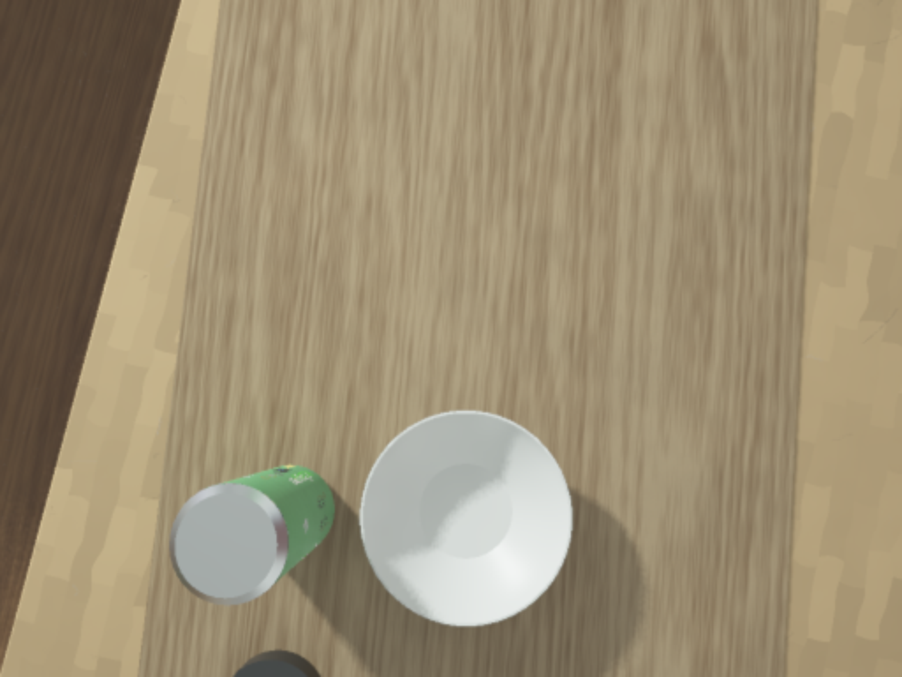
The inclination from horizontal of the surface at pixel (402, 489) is 37 deg.
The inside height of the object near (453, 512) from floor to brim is 28 millimetres.
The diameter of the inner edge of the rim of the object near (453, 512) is 117 millimetres.
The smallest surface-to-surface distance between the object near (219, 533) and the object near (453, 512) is 19 millimetres.
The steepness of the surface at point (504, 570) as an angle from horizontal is 37 deg.
